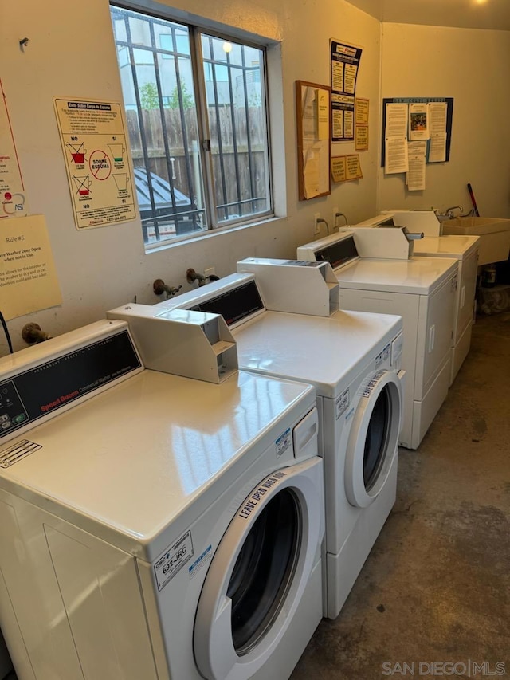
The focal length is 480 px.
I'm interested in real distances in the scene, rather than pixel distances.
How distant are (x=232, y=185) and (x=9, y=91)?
138cm

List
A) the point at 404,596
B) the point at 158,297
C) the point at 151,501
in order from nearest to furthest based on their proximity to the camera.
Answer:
the point at 151,501 → the point at 404,596 → the point at 158,297

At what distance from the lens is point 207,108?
7.81 ft

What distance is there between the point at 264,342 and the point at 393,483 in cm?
87

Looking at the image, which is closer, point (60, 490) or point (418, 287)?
point (60, 490)

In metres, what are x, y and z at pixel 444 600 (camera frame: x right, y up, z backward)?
(0.67, -0.93, -1.72)

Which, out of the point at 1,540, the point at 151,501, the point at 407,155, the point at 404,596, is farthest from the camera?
the point at 407,155

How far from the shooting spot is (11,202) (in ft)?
4.89

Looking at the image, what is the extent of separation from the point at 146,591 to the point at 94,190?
1.38 m

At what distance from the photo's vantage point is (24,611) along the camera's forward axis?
1.21 m

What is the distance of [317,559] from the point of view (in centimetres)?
149

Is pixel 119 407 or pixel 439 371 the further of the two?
pixel 439 371

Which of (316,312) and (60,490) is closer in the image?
(60,490)

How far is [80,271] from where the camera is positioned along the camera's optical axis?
174cm

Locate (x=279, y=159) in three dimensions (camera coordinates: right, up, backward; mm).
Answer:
(142, 1055, -2809)

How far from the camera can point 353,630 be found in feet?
5.36

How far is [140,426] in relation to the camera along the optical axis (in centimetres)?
122

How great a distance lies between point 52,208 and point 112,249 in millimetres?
282

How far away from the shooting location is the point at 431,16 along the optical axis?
3.77 meters

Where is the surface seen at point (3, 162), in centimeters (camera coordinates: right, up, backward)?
(-76, 54, -145)

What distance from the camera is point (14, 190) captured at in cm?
150

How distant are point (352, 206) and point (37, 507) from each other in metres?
3.21

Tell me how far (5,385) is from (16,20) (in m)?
1.09
